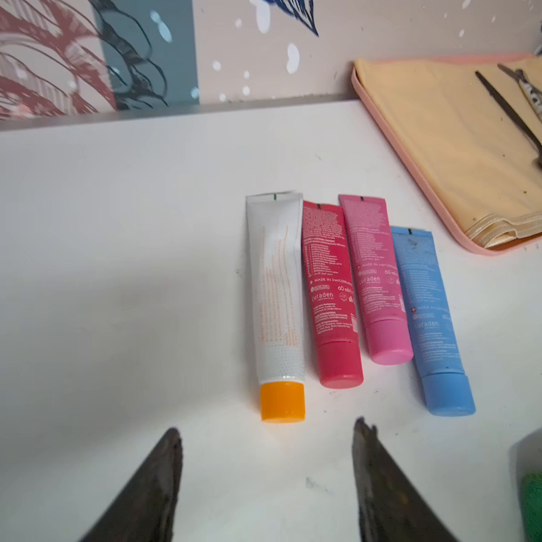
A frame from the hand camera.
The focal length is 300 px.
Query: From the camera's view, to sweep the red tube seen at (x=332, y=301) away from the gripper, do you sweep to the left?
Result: No
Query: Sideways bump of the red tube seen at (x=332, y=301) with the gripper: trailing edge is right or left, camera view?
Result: Left
